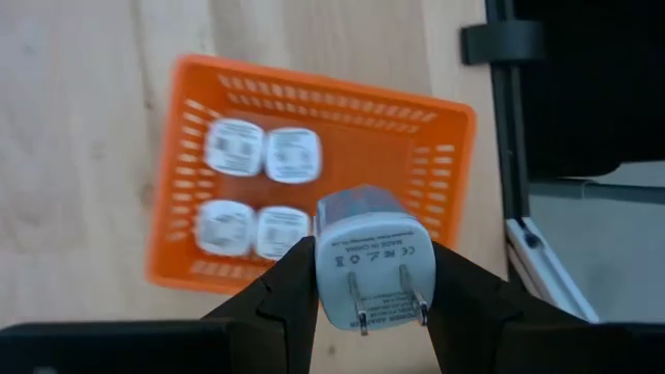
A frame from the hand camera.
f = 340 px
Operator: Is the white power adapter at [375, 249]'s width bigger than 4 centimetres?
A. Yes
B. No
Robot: B
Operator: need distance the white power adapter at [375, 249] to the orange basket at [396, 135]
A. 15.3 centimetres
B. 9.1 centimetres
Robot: A
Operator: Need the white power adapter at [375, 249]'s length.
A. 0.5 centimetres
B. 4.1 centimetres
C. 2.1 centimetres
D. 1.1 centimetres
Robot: B
